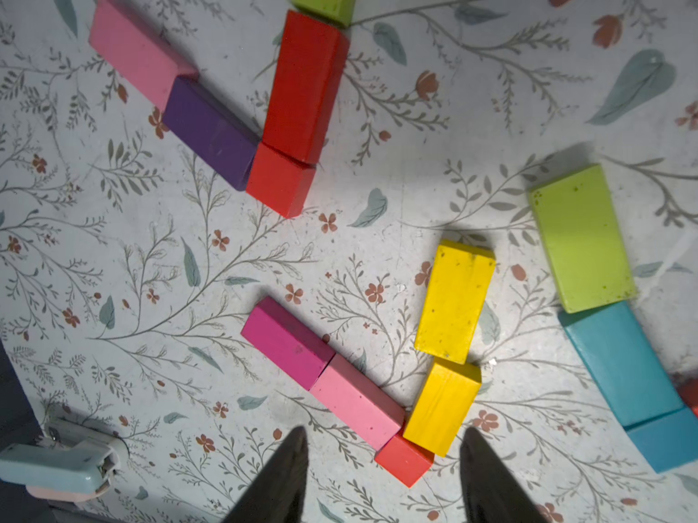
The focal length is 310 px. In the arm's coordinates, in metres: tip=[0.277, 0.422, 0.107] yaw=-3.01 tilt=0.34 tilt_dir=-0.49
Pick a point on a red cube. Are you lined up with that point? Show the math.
Red cube: pixel (314, 48)
Spot straight below the gripper: (429, 325)
Offset right in the image ≈ -0.059 m
Offset up in the image ≈ 0.130 m
Image right, in the arm's axes = (cos(yaw), sin(yaw)) = (cos(-3.01), sin(-3.01)) = (-0.991, -0.131)
Image up, in the arm's axes = (-sin(yaw), cos(yaw)) = (0.131, -0.991)
Move = offset right × image right + offset up × image up = -0.059 × (-0.991, -0.131) + 0.130 × (0.131, -0.991) = (0.075, -0.121) m
Target = tip + move = (0.277, 0.422) + (0.075, -0.121) = (0.352, 0.301) m
Distance to move = √(0.075² + (-0.121)²) = 0.142 m
Lined up (within 0.02 m)? 0.142 ≥ 0.02, so no
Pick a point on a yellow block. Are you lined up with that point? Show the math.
Yellow block: pixel (451, 388)
Spot straight below the gripper: (429, 325)
Offset right in the image ≈ 0.014 m
Offset up in the image ≈ -0.036 m
Image right, in the arm's axes = (cos(yaw), sin(yaw)) = (cos(-3.01), sin(-3.01)) = (-0.991, -0.131)
Image up, in the arm's axes = (-sin(yaw), cos(yaw)) = (0.131, -0.991)
Move = offset right × image right + offset up × image up = 0.014 × (-0.991, -0.131) + (-0.036) × (0.131, -0.991) = (-0.019, 0.034) m
Target = tip + move = (0.277, 0.422) + (-0.019, 0.034) = (0.258, 0.456) m
Distance to move = √((-0.019)² + 0.034²) = 0.039 m
Lined up (within 0.02 m)? 0.039 ≥ 0.02, so no
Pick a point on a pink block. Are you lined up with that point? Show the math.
Pink block: pixel (125, 40)
Spot straight below the gripper: (429, 325)
Offset right in the image ≈ -0.176 m
Offset up in the image ≈ 0.143 m
Image right, in the arm's axes = (cos(yaw), sin(yaw)) = (cos(-3.01), sin(-3.01)) = (-0.991, -0.131)
Image up, in the arm's axes = (-sin(yaw), cos(yaw)) = (0.131, -0.991)
Move = offset right × image right + offset up × image up = -0.176 × (-0.991, -0.131) + 0.143 × (0.131, -0.991) = (0.193, -0.119) m
Target = tip + move = (0.277, 0.422) + (0.193, -0.119) = (0.470, 0.303) m
Distance to move = √(0.193² + (-0.119)²) = 0.227 m
Lined up (within 0.02 m)? 0.227 ≥ 0.02, so no
